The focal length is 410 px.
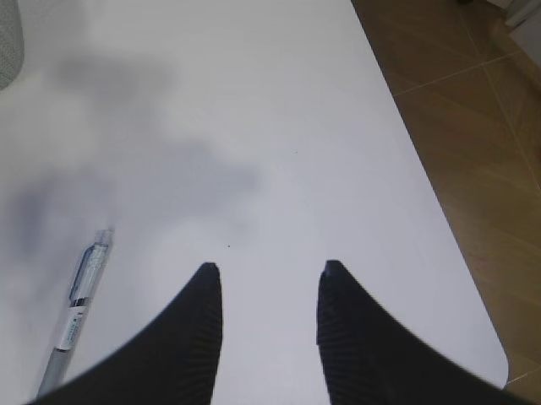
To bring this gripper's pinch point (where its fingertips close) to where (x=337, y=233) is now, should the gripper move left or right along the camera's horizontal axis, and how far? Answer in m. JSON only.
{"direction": "right", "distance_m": 0.058}

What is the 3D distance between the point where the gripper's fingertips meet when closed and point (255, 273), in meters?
0.235

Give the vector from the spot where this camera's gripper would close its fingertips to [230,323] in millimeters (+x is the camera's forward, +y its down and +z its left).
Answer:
(222, 88, 33)

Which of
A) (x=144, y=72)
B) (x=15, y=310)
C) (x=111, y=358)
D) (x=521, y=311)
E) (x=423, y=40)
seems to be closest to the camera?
(x=111, y=358)

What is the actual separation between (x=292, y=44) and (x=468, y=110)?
89.5 cm

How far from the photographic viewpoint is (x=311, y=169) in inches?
14.54

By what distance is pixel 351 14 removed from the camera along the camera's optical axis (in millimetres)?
398

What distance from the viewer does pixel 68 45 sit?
0.367m

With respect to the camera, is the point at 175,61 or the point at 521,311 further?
the point at 521,311

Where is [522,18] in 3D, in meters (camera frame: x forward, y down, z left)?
(1.055, -0.425, -0.633)

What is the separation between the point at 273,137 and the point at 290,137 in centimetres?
1.5

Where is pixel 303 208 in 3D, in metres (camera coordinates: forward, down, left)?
(0.363, 0.019, -0.028)

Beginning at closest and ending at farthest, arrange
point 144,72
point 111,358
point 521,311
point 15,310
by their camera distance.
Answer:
point 111,358 → point 15,310 → point 144,72 → point 521,311

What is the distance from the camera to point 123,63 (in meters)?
0.369

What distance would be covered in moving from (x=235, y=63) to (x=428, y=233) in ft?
0.760

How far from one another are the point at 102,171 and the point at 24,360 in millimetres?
159

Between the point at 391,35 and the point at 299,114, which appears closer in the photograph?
the point at 299,114

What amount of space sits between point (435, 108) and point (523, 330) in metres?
0.605

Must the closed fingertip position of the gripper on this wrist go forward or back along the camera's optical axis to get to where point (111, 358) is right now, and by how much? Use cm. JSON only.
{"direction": "back", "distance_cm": 4.8}

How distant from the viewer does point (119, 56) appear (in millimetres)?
370

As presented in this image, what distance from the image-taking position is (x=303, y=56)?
1.265ft

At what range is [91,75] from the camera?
365mm

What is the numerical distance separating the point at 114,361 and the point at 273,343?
292mm

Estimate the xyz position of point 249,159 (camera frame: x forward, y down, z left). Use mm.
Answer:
(366, -25, 20)

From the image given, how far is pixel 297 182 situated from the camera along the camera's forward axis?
0.366 m

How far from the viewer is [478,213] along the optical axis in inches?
42.63

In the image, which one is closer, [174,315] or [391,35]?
[174,315]
